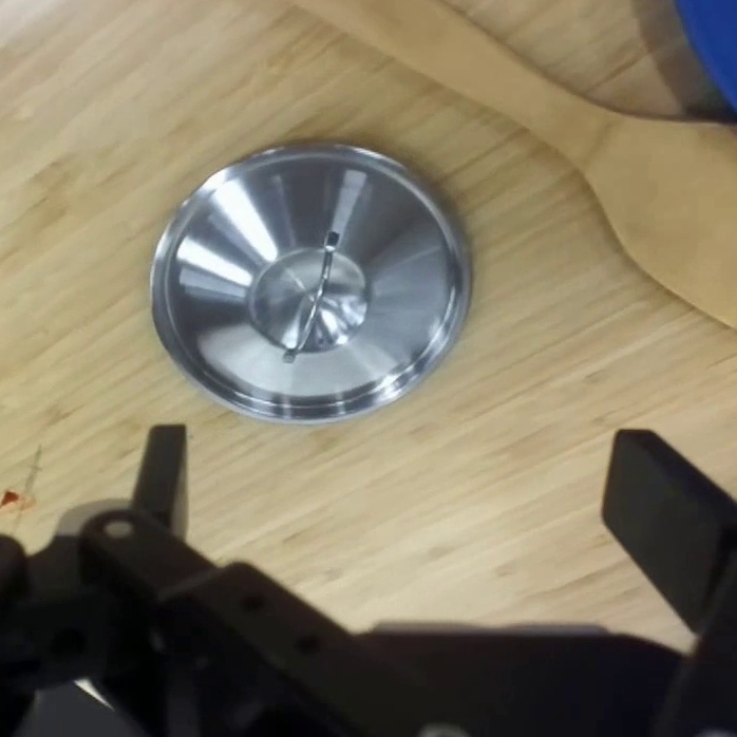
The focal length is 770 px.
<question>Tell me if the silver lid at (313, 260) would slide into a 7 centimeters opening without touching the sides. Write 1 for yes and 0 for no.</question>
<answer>0</answer>
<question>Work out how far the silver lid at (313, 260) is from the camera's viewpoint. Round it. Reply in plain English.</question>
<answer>The silver lid at (313, 260) sits 0.28 meters from the camera.</answer>
